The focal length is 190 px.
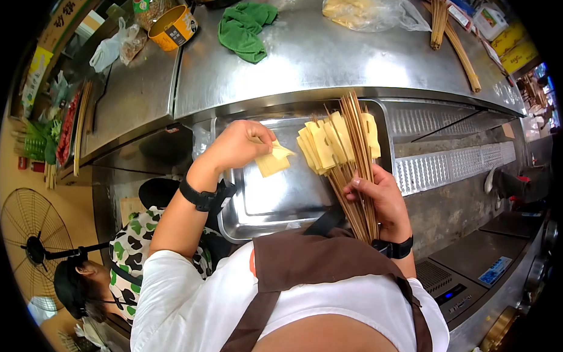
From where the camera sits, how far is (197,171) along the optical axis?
265 mm

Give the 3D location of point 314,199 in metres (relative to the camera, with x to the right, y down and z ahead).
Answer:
(0.076, 0.054, 0.418)

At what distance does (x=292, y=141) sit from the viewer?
0.409 meters

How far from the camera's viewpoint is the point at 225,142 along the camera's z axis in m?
0.273

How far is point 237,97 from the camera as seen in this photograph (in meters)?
0.317

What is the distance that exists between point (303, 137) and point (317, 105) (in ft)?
0.536

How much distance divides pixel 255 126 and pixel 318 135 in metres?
0.118

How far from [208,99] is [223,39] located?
14.1 centimetres

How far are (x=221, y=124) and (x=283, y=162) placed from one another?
0.159 meters

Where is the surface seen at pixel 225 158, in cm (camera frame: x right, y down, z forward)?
(-8.3, -2.5, 26.9)

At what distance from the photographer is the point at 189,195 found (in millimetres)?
263

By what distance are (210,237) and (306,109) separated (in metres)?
0.553

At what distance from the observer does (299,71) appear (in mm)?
307

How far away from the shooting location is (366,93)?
362 mm

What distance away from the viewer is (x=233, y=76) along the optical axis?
0.320 m

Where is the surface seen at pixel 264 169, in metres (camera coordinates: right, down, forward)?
(-0.036, -0.013, 0.396)

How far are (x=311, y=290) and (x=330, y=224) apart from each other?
16.2 cm

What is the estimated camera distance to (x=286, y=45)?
313 mm
